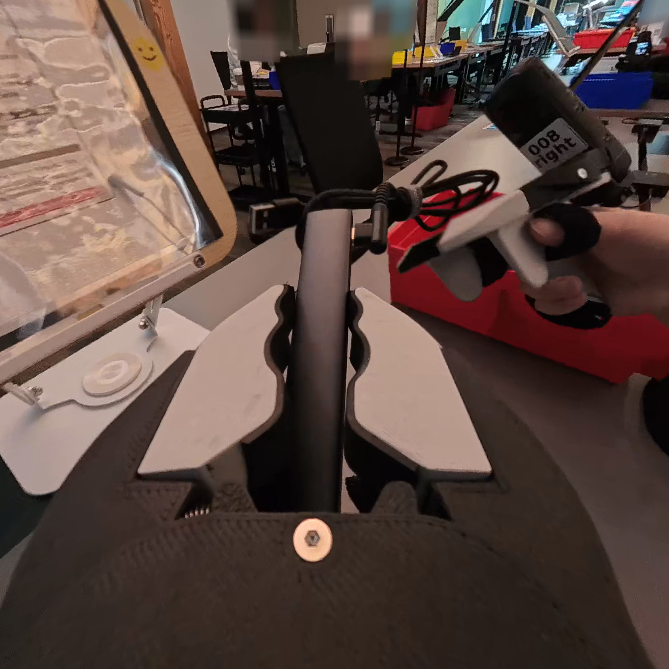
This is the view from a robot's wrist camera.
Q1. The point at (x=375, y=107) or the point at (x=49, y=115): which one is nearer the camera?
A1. point at (x=49, y=115)

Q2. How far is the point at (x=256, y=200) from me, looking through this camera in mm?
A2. 2376

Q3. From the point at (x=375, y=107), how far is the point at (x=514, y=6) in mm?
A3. 2568

